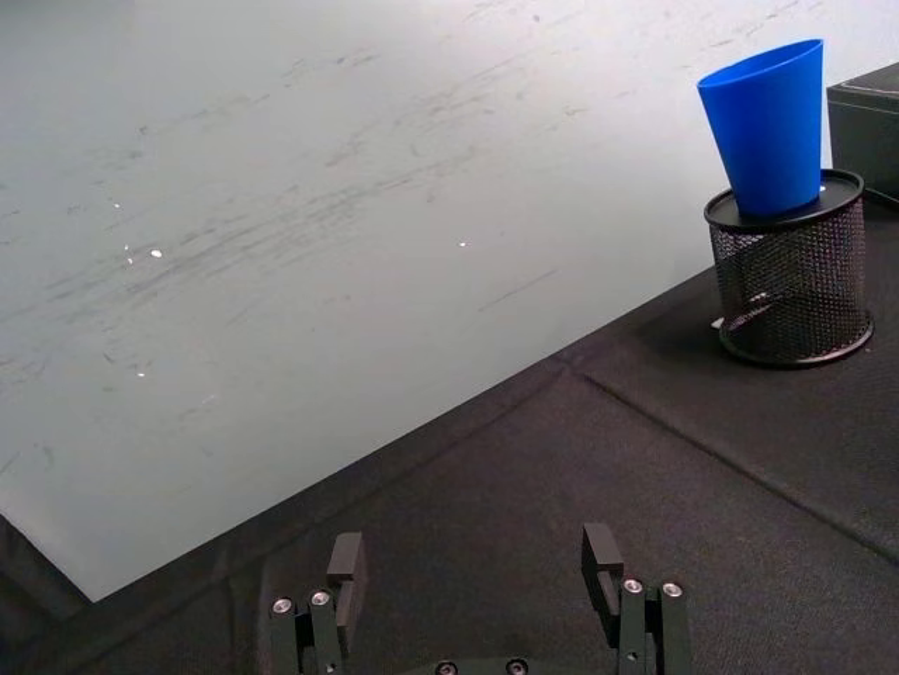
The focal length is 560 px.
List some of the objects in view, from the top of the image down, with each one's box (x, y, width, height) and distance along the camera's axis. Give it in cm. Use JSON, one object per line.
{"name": "blue plastic cup", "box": [698, 39, 125, 178], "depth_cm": 29.7}
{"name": "black box", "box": [827, 63, 72, 139], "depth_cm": 48.1}
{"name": "black mesh pen holder", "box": [705, 170, 169, 197], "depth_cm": 32.5}

